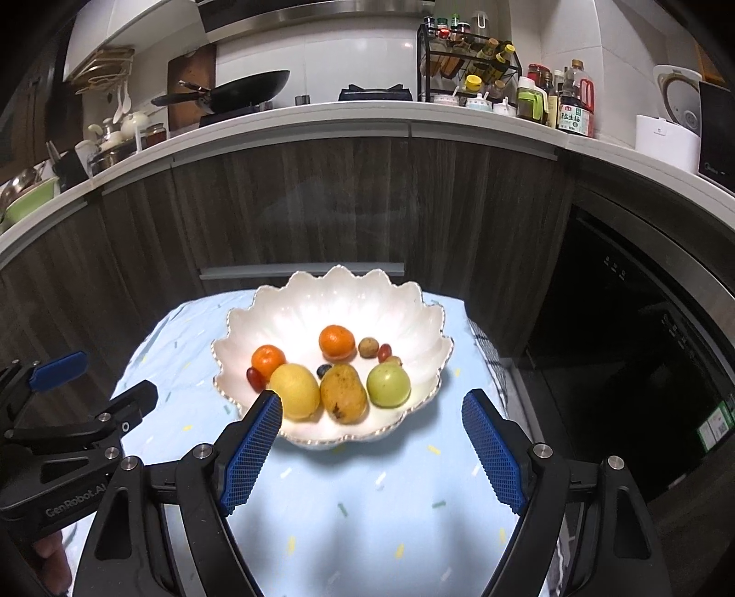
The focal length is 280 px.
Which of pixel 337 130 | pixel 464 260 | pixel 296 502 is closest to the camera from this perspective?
pixel 296 502

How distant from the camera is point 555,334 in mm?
635

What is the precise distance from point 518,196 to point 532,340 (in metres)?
0.430

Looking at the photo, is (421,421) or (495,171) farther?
(495,171)

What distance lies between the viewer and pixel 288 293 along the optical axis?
1.365 feet

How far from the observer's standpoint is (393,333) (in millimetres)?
397

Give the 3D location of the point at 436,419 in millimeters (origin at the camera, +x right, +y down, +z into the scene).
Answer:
(72, 116, 298)

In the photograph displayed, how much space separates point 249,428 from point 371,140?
1.931 feet

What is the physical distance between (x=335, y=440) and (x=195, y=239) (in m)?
0.693

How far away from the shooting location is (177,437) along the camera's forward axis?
265 millimetres

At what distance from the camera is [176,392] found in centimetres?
31.6

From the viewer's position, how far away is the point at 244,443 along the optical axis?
78 mm

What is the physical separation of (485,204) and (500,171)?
0.088 m

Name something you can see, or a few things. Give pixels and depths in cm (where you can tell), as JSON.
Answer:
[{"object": "yellow lemon", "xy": [295, 391], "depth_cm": 27.6}, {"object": "brown-speckled mango", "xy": [343, 393], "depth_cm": 28.5}, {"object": "white bowl", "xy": [322, 299], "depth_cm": 43.0}, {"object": "dark blue berry", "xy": [324, 368]}, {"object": "green apple", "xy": [388, 386], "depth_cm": 29.2}, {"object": "dark appliance", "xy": [634, 368]}]

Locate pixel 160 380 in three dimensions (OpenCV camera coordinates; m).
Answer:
(-0.314, 0.094, 0.328)

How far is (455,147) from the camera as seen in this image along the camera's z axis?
507mm

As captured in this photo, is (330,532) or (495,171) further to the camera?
(495,171)

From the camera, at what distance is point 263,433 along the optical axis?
0.093m
